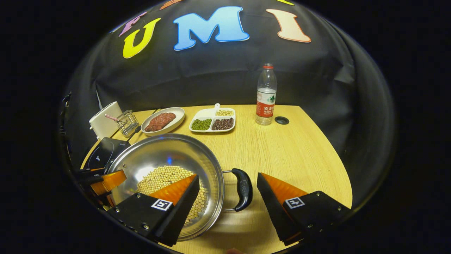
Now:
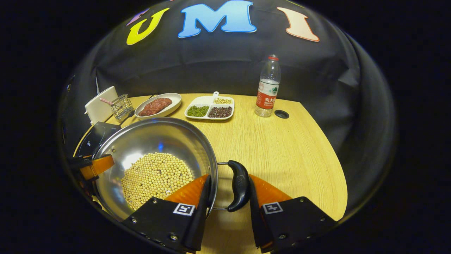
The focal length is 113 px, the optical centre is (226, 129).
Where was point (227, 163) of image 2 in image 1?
[231, 170]
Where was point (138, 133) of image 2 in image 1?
[147, 149]
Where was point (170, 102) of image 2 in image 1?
[174, 116]
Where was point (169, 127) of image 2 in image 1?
[175, 142]
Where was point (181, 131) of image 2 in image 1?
[187, 145]
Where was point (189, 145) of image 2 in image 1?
[195, 157]
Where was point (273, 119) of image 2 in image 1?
[273, 126]
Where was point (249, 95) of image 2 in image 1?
[249, 104]
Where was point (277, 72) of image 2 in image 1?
[273, 81]
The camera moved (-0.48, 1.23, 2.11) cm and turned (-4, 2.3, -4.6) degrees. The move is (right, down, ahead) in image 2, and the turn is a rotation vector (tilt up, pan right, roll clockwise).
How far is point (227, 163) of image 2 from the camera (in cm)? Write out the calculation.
In image 1: (231, 170)
Lens distortion: too large to triangulate
Depth ≈ 14.6 cm
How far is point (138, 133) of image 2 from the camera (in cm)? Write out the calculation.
In image 1: (147, 149)
Lens distortion: too large to triangulate
Depth ≈ 20.8 cm
